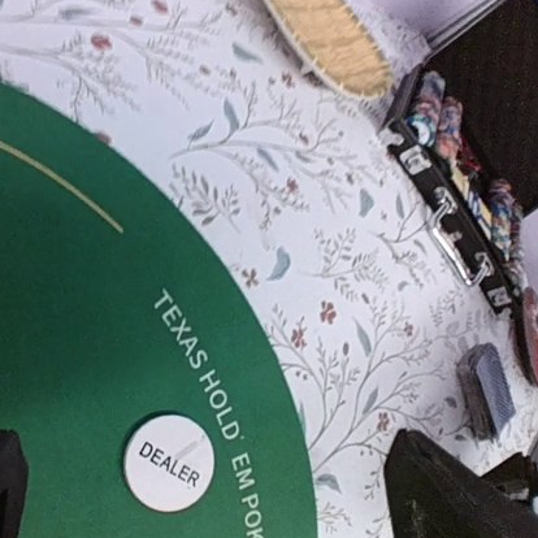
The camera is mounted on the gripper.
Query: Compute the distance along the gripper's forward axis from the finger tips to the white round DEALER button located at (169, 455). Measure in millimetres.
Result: 66 millimetres
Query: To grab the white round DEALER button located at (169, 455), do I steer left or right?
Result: left
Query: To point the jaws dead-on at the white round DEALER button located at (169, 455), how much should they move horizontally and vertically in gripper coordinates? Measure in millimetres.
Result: left: 17 millimetres and down: 89 millimetres
